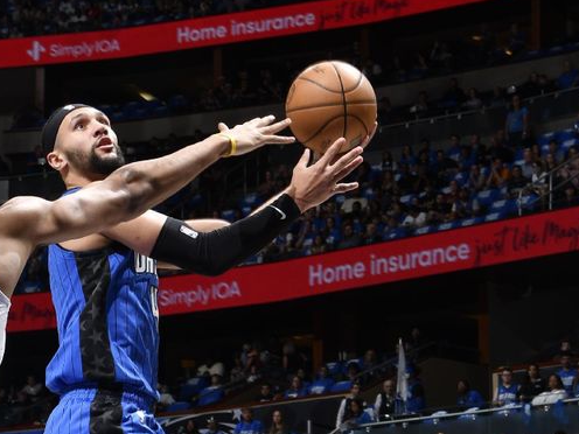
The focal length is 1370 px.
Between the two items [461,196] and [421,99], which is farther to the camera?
[421,99]

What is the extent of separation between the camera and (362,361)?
2477 cm

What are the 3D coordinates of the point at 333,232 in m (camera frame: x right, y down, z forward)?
(0.82, 0.30, 26.00)

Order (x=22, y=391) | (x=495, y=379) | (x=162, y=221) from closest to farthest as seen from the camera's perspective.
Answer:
1. (x=162, y=221)
2. (x=495, y=379)
3. (x=22, y=391)

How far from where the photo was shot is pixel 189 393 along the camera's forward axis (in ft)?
85.2

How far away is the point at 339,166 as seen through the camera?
5.28 meters

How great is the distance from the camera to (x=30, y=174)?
3131cm

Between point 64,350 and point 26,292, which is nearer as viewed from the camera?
point 64,350

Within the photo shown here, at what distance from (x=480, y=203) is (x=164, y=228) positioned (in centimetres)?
1945

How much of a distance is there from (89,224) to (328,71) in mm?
3083

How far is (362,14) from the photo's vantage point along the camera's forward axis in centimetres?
3058

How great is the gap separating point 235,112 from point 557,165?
10.2 metres

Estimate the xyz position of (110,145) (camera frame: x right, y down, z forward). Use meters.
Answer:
(-0.74, -0.30, 5.68)

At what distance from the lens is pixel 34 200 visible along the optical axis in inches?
147

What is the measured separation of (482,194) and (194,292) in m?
6.26

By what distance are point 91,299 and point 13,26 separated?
30.0 meters

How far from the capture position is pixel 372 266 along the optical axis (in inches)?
983

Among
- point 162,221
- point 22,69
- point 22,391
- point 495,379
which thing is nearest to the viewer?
point 162,221

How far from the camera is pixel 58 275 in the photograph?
18.2 feet

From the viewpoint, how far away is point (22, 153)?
1383 inches

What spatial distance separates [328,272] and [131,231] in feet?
66.3

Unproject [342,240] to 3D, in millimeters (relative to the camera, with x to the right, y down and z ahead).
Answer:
(985, 443, 25619)

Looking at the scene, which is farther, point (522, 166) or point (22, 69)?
point (22, 69)
